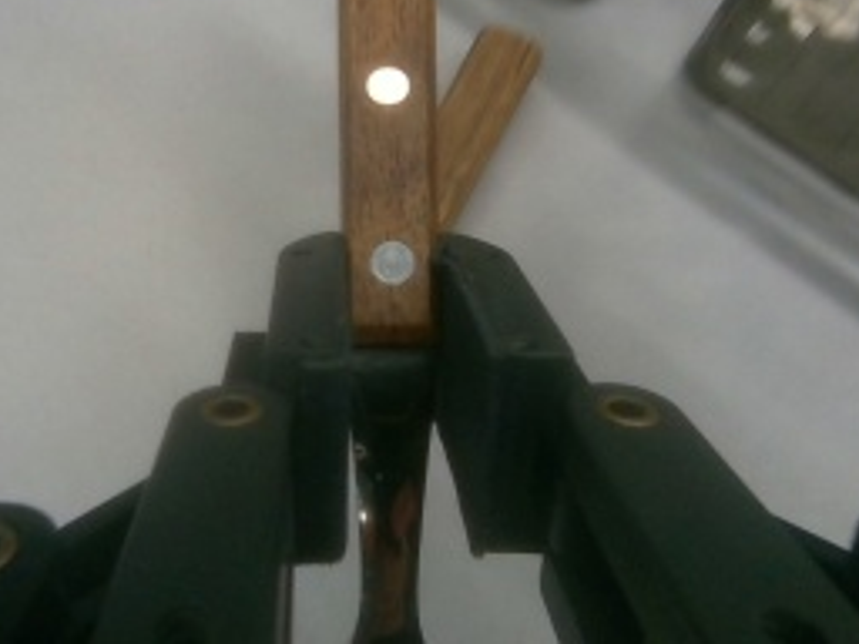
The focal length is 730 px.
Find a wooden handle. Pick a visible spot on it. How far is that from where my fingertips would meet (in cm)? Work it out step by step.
Where the fingertips would meet: pixel (381, 284), depth ~ 11.2 cm
Wooden handle: pixel (377, 38), depth ~ 9.4 cm
Ahead = object depth - fingertip depth = 9.4 - 11.2 = -1.8 cm
Right of the fingertips ~ -0.2 cm
Down from the fingertips ~ -3.3 cm
Distance = sqrt(ahead**2 + right**2 + down**2) = sqrt((-1.8)**2 + (-0.2)**2 + (-3.3)**2) = 3.8 cm
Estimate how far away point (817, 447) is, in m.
0.146
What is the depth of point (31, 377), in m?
0.153
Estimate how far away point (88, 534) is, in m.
0.063
